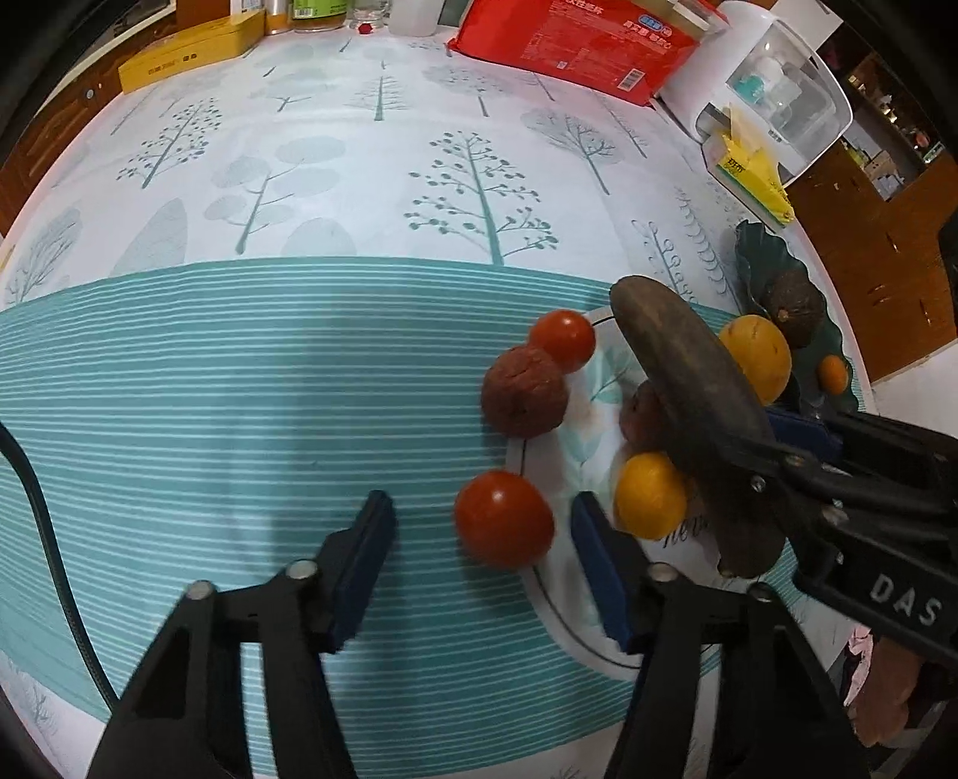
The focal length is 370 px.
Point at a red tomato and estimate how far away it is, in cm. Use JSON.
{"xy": [503, 518], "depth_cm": 10.4}
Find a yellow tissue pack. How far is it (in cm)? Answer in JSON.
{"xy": [748, 174], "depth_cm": 28.9}
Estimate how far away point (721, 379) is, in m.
0.103
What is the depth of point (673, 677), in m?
0.045
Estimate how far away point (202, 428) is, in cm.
11.1
